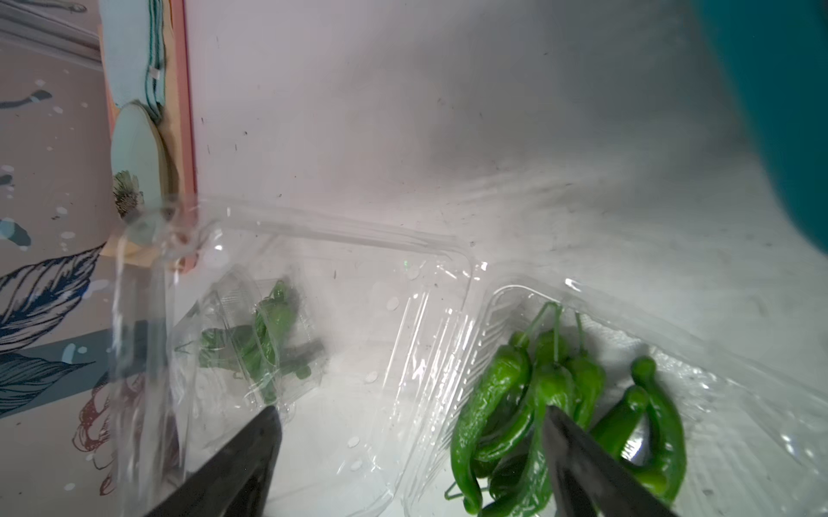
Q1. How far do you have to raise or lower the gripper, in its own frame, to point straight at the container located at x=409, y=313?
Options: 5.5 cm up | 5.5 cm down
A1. 5.5 cm down

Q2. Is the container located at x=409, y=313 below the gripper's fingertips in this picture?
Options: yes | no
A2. no

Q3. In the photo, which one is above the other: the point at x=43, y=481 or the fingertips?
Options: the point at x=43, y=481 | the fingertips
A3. the fingertips

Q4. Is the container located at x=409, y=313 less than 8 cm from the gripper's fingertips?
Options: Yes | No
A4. No

